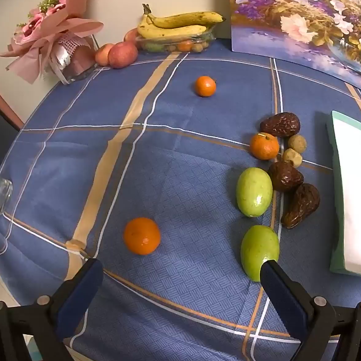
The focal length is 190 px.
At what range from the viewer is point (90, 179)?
247 mm

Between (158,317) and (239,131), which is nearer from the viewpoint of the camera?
(158,317)

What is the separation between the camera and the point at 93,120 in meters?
0.312

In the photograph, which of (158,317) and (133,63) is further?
(133,63)

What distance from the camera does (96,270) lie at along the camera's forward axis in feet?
0.284

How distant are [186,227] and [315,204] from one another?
0.141 meters

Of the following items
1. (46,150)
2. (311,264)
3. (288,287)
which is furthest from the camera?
(46,150)

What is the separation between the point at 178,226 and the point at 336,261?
18.0 cm

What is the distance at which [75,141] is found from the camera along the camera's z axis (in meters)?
0.295

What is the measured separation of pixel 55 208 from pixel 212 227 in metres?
0.227

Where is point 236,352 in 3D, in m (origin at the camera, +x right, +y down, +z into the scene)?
(0.057, 0.167, 0.123)

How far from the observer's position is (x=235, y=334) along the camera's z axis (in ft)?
0.439

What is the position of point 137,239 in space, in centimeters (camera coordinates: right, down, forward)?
(-4.2, 5.6, 17.2)

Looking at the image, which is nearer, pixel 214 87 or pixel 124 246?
pixel 124 246

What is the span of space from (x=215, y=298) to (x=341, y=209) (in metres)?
0.168

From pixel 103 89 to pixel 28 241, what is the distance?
0.335 meters

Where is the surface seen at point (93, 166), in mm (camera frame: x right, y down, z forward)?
(-127, -23, 257)

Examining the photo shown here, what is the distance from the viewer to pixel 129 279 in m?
0.178

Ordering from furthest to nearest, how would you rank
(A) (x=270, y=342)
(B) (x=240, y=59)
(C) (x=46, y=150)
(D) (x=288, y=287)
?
1. (B) (x=240, y=59)
2. (C) (x=46, y=150)
3. (A) (x=270, y=342)
4. (D) (x=288, y=287)

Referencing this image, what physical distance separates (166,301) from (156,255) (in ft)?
0.164

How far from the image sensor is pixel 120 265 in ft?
0.613

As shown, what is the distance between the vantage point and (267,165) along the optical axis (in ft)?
0.700

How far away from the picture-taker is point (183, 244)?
18.7 centimetres
